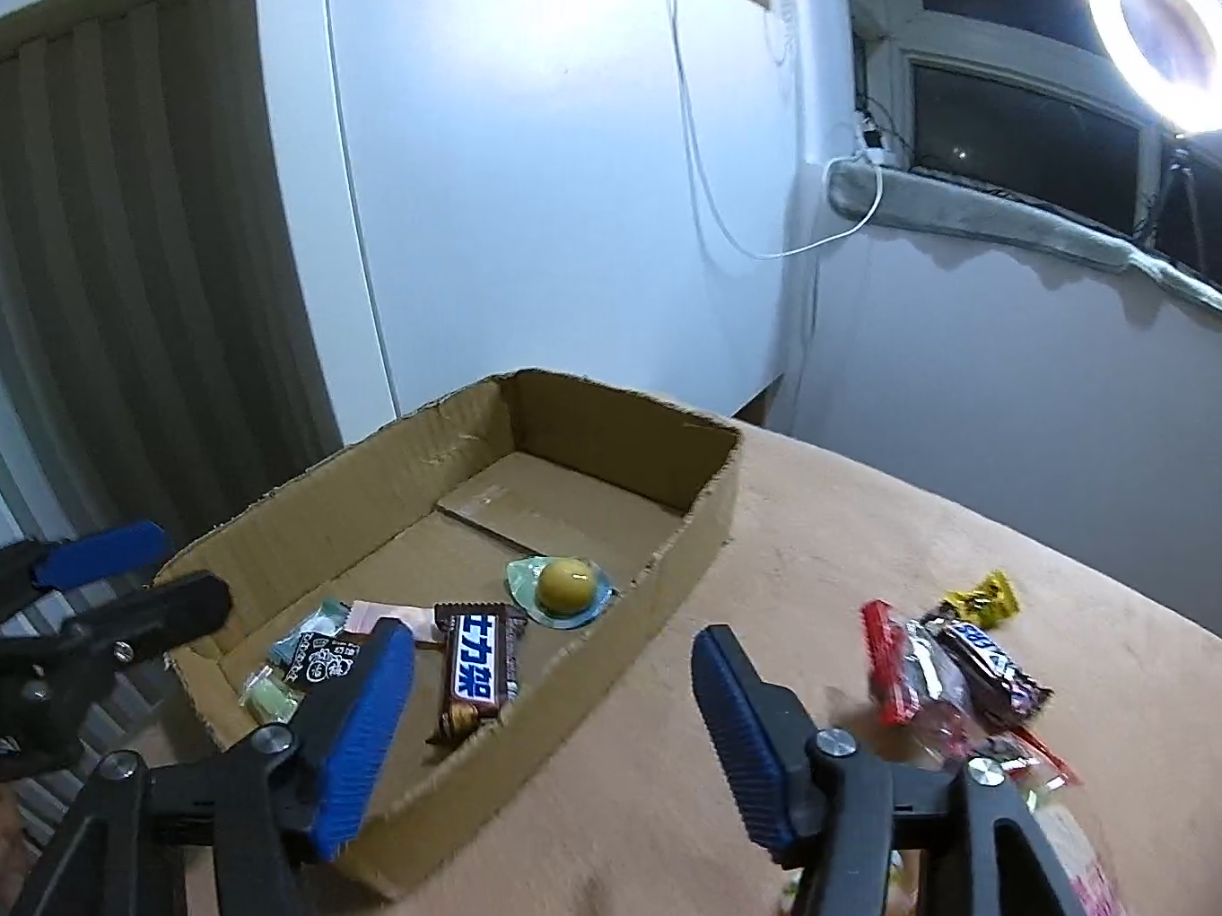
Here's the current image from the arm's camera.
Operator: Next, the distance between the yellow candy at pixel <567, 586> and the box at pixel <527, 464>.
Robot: They're about 129 mm apart.
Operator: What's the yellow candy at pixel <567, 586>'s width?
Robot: Somewhere near 28 mm.
